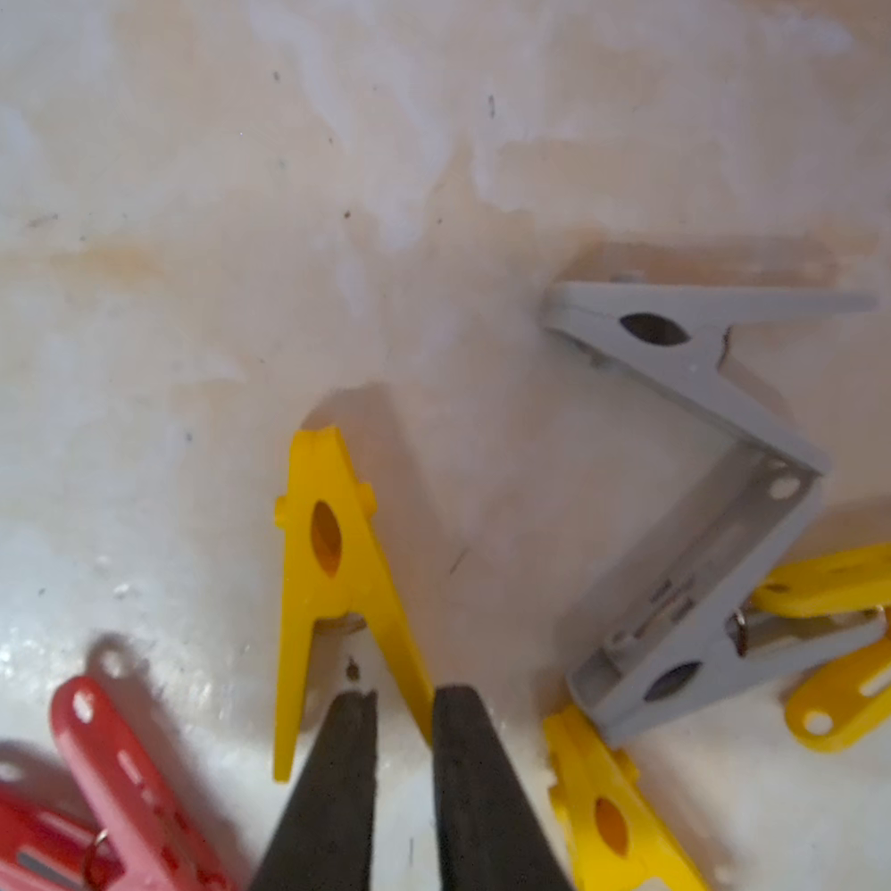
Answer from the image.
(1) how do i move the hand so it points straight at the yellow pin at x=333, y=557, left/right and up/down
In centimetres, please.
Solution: left by 1.5 / up by 2.1
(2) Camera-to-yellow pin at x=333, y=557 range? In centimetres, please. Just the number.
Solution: 10.1
